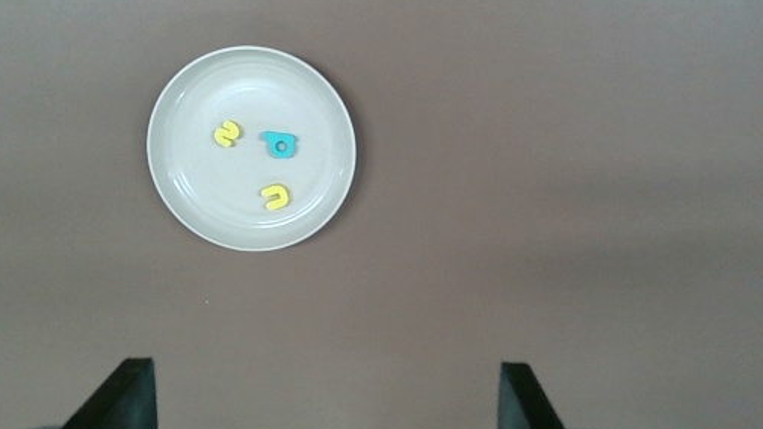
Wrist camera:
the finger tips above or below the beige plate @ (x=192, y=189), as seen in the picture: Below.
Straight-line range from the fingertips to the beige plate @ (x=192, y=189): 44.8 cm.
